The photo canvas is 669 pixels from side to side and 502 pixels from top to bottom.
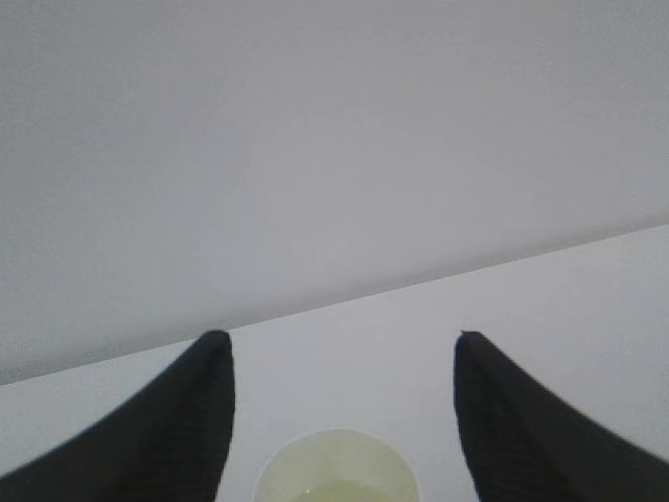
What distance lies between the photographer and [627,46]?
475 millimetres

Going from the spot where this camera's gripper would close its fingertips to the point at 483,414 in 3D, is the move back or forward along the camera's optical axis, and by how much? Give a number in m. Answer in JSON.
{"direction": "back", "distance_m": 0.024}

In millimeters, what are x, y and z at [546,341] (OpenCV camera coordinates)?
(170, 87, 417)

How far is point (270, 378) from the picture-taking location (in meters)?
0.408

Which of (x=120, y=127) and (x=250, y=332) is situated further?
(x=250, y=332)

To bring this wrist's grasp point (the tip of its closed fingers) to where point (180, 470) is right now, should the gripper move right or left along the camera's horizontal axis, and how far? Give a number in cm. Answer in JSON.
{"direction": "left", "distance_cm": 2.8}

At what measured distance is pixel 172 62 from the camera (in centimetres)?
37.4

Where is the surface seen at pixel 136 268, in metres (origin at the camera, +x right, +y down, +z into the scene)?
(-0.172, 0.030, 0.448)

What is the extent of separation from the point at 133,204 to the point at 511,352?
1.067ft

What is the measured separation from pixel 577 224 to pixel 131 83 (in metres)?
0.470

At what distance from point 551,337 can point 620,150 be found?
236 mm

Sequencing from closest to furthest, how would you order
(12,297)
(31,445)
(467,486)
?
(467,486)
(31,445)
(12,297)

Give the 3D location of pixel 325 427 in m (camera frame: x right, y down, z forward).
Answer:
(-0.006, 0.133, 0.357)

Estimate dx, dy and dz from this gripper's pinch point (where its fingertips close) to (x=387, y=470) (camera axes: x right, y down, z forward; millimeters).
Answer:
(21, 73, 110)

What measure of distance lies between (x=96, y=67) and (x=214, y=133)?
0.302ft

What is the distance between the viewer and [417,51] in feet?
1.380

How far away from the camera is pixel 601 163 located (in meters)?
0.537

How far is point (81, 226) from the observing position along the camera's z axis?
416 mm

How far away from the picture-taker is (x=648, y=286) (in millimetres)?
475

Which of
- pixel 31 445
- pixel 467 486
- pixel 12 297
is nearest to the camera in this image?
pixel 467 486

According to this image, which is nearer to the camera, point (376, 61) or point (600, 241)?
point (376, 61)

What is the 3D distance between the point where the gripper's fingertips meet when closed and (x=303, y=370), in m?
0.303

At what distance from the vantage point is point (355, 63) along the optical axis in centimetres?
41.1

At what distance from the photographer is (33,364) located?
1.523ft

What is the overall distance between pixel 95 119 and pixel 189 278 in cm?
15.9
